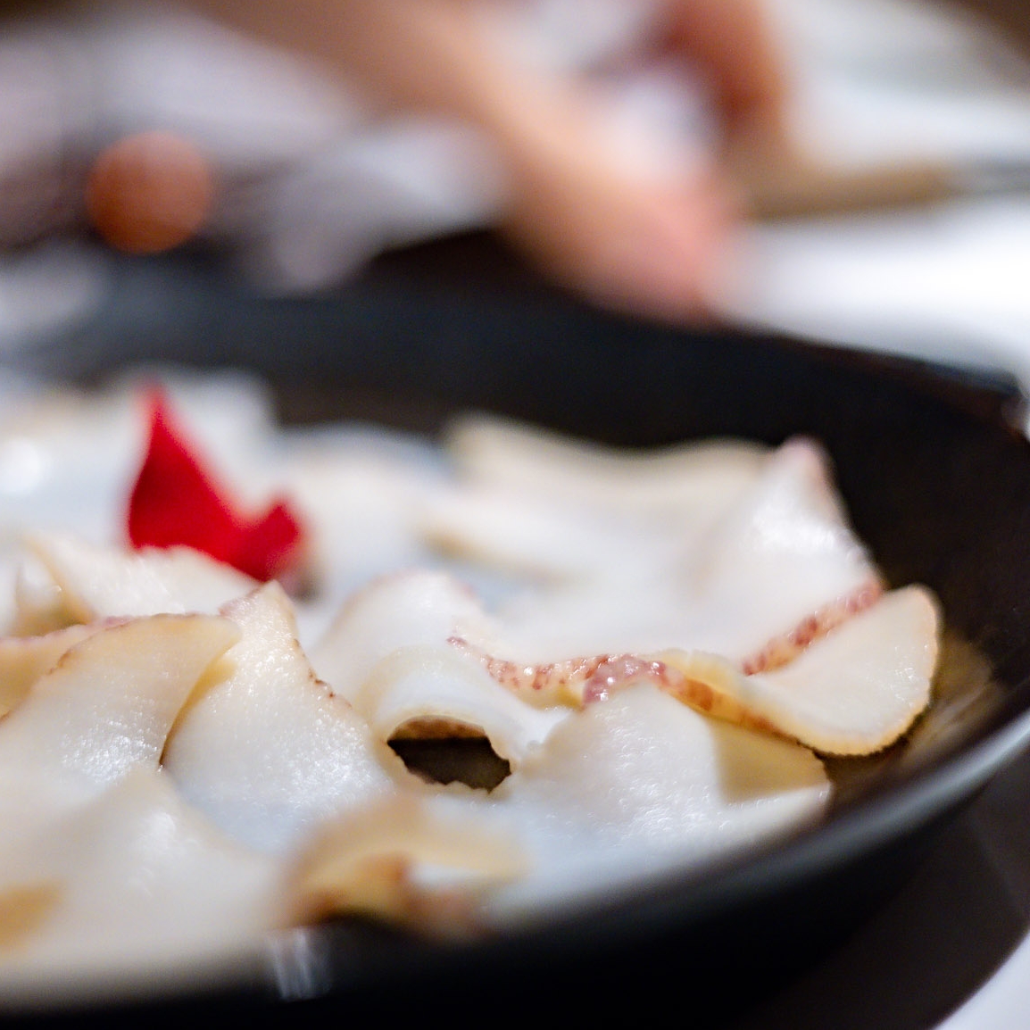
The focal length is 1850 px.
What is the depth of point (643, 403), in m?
0.256
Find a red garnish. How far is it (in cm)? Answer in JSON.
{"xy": [203, 508], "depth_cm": 21.9}
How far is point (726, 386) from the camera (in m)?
0.248
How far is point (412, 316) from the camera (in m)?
0.274
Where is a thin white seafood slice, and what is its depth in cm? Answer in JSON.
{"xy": [21, 829], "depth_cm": 17.0}
